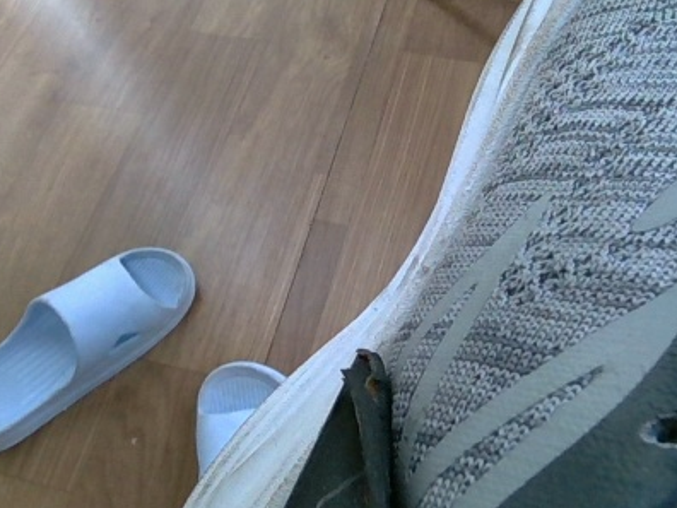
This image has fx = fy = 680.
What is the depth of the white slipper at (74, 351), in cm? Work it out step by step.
Actual size ≈ 9.5 cm
Edge pixels: (38, 298), (98, 385)
Size in pixels = √((98 - 38)² + (385 - 298)²) = 106 px
Distance from the camera = focal length · actual size / size in pixels = 680 · 9.5 / 106 = 60.9 cm
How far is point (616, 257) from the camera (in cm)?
8.1
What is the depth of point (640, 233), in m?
0.082
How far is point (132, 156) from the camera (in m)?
0.752
